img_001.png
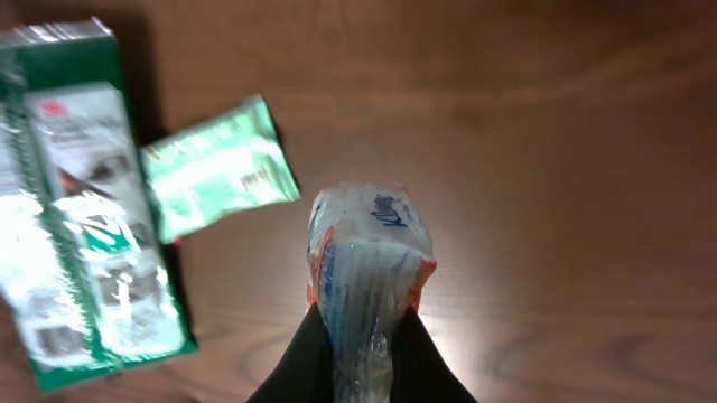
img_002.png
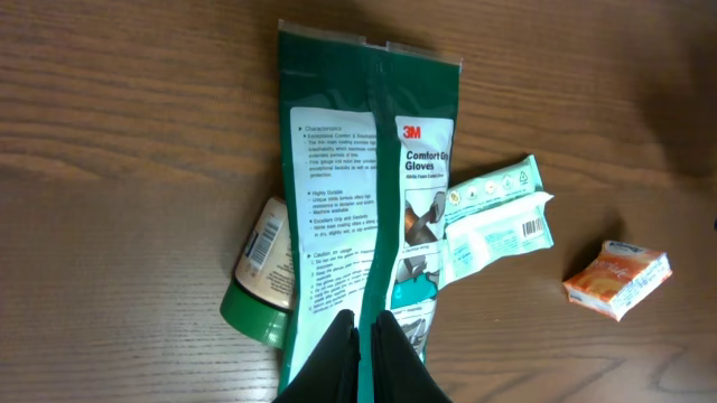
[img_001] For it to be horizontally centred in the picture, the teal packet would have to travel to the right.
